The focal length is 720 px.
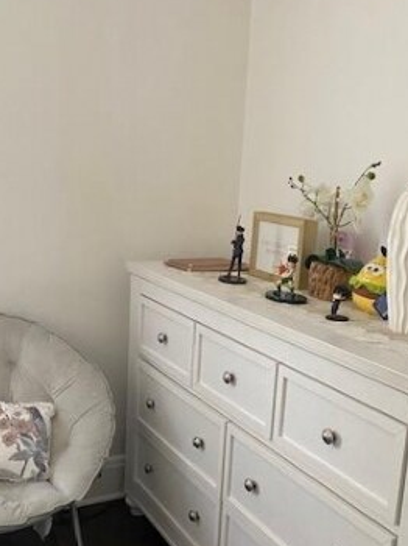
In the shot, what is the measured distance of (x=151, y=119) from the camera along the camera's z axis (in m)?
2.69

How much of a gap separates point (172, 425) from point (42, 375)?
45 cm

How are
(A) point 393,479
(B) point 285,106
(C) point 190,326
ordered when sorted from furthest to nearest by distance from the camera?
(B) point 285,106 → (C) point 190,326 → (A) point 393,479

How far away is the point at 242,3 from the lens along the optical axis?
2.79 meters

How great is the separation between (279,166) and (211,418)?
1.02 m

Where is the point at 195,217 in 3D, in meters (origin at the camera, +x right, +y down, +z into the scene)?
(-0.03, -0.21, 2.82)

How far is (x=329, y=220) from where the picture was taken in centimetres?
221

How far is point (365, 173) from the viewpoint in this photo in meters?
2.19

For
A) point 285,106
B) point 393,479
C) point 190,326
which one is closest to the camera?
point 393,479

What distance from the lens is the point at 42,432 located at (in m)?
2.16

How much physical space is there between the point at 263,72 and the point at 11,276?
1.19 metres

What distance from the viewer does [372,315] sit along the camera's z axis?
1.89 m

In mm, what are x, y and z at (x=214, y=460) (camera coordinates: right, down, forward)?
(30, 555, 2088)

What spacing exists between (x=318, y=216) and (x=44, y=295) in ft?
3.32

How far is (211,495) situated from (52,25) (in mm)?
1609

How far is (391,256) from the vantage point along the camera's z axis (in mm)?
1716

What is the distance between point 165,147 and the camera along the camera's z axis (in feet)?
8.96

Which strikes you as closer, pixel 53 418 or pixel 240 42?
pixel 53 418

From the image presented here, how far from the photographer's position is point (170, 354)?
7.66ft

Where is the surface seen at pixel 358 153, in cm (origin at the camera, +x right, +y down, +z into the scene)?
(47, -36, 226)

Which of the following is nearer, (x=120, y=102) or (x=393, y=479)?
(x=393, y=479)

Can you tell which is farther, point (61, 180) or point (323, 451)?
point (61, 180)

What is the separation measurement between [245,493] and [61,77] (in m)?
1.51
